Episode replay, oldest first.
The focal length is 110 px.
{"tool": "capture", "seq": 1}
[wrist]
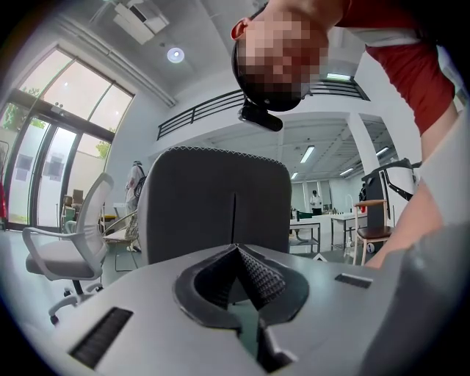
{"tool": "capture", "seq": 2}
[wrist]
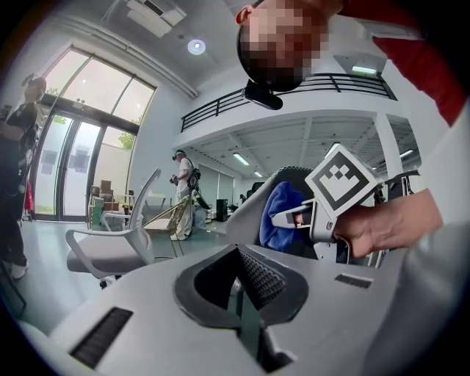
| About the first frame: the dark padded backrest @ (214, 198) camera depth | 0.7 ft |
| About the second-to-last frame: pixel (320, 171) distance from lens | 17.8 ft |
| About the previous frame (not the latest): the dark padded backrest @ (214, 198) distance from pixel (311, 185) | 23.9 ft |
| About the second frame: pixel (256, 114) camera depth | 7.0 ft |
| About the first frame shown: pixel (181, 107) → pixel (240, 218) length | 15.7 ft |
